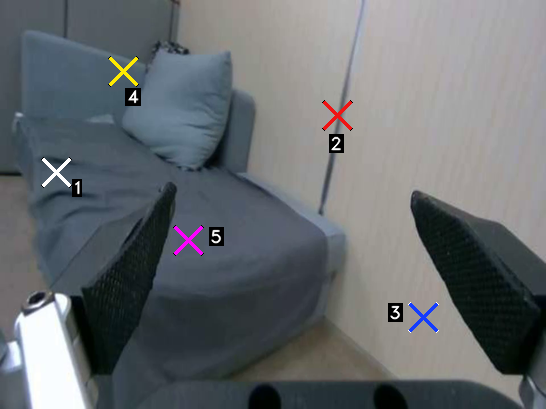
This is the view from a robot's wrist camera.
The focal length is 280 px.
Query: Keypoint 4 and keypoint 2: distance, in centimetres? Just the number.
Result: 118.0
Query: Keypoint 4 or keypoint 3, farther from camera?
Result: keypoint 4
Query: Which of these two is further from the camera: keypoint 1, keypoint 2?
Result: keypoint 2
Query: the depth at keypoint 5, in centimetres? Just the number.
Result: 60.7
